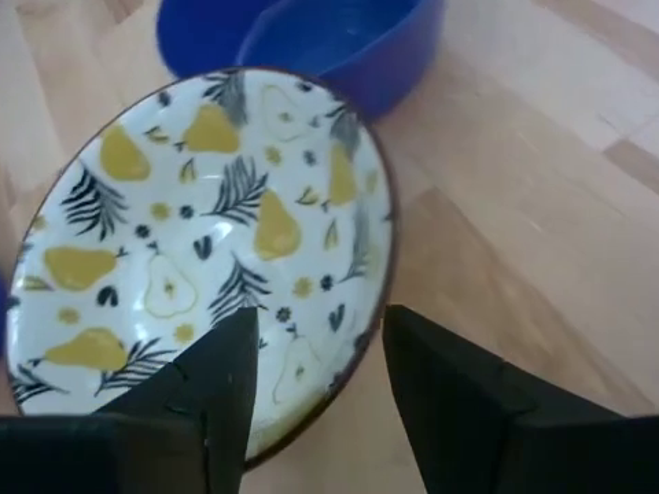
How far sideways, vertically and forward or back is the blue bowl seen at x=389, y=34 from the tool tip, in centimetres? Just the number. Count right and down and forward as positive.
[+2, -7, +5]
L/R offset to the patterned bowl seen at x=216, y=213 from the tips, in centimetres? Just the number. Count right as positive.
-4
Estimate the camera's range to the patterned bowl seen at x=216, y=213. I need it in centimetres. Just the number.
17
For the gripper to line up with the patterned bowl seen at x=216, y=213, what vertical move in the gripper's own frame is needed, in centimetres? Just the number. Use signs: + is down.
-1
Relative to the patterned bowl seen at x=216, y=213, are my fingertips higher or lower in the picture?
lower
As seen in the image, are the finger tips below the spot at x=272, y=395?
no
